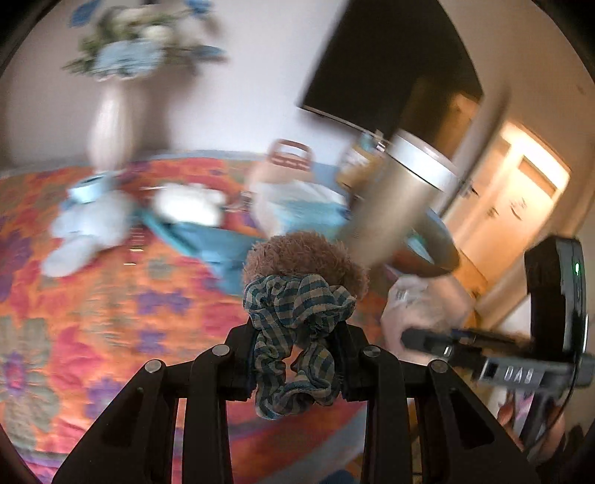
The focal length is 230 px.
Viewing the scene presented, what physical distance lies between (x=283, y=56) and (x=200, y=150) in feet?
0.92

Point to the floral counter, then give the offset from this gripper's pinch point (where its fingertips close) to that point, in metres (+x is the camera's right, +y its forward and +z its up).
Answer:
(112,298), offset (-0.167, 0.025, -0.010)

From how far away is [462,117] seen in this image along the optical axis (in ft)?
2.20

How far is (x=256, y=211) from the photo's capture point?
1.032 ft

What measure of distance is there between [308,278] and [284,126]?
0.53m

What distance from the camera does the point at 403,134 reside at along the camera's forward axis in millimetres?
178

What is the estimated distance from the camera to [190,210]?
236 millimetres

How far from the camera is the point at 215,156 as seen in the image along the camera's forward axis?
1.420 ft

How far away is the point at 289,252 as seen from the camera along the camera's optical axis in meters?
0.10

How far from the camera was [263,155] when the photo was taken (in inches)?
20.95

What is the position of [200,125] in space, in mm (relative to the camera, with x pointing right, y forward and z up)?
(-201, 408, 263)

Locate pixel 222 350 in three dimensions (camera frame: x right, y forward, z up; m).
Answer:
(-0.027, 0.076, -0.037)

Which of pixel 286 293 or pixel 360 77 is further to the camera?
pixel 360 77

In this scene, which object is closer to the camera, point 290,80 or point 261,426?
point 261,426

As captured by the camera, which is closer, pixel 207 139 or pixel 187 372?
pixel 187 372

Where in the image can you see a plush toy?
[305, 257]

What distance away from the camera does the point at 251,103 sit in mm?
428

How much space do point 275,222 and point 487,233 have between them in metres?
3.87

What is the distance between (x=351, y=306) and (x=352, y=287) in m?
0.01

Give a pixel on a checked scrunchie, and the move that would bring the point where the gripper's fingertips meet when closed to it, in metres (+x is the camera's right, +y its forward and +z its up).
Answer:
(294,335), offset (0.000, -0.044, 0.001)
